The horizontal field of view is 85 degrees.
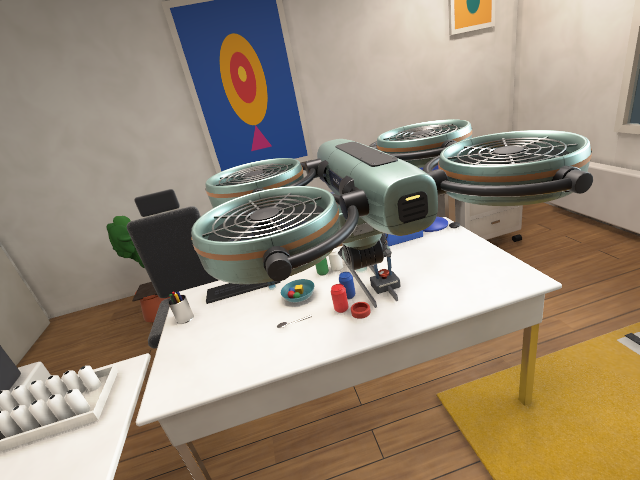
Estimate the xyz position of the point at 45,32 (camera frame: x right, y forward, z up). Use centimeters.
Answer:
(-213.7, 270.7, 161.5)

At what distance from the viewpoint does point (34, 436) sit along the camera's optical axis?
1.212m

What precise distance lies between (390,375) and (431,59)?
301.7 cm

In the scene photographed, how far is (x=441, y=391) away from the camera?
76.46 inches

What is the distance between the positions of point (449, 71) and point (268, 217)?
3686 millimetres

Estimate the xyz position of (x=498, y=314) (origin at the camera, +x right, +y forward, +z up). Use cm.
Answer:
(73.7, 143.6, -30.8)

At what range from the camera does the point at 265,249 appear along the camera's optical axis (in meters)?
0.484

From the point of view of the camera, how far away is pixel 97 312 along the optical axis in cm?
349.3

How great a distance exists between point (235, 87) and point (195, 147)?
66.3 cm

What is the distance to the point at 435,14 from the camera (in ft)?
10.837

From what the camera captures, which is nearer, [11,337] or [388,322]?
[388,322]

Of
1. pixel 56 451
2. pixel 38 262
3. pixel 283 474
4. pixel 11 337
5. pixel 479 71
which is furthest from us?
pixel 479 71

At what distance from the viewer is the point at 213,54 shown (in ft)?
9.778

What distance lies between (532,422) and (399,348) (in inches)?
34.79

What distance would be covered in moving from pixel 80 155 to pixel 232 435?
8.880ft

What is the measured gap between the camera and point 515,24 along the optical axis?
11.518 feet

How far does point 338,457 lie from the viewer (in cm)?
172.0

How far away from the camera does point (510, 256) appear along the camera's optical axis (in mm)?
1674

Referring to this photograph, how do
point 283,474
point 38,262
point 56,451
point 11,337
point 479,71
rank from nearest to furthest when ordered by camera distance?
1. point 56,451
2. point 283,474
3. point 11,337
4. point 38,262
5. point 479,71

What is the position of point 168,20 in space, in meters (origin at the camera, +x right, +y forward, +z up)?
(-1.229, 2.822, 1.781)

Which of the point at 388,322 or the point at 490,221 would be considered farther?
the point at 490,221

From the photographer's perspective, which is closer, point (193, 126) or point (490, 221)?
point (490, 221)

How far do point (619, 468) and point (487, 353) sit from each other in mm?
758
